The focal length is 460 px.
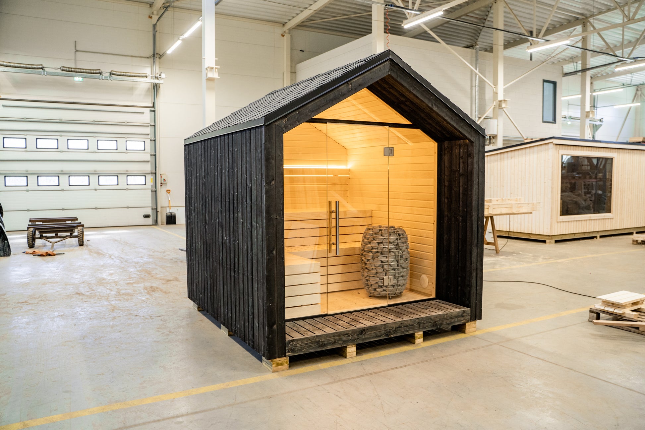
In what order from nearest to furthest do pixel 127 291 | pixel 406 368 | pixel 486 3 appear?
pixel 406 368 → pixel 127 291 → pixel 486 3

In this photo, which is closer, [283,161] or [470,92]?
[283,161]

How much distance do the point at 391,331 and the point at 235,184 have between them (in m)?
2.42

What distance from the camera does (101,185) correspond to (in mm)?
19453

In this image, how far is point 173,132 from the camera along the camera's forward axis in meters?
20.5

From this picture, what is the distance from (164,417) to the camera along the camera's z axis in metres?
3.73

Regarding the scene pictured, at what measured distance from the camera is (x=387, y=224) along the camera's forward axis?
6043 millimetres

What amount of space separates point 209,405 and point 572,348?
13.3 ft

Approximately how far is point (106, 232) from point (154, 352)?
14138mm

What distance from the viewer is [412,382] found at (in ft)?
14.4

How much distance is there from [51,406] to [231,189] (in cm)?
268

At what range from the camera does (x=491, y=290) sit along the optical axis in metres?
8.16

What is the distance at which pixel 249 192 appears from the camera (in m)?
4.79

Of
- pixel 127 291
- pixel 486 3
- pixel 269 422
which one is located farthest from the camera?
pixel 486 3

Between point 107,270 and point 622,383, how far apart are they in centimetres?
951

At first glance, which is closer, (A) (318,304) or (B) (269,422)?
(B) (269,422)

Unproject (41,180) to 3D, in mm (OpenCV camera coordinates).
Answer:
(-11195, -1361, 18422)

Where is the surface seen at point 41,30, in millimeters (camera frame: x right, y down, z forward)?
(-10964, -7189, 18062)

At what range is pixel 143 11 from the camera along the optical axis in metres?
19.7

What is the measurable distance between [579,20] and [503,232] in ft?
38.1

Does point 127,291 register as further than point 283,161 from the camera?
Yes

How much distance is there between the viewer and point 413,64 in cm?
1836

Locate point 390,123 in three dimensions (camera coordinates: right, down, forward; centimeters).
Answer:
(86, -116, 583)
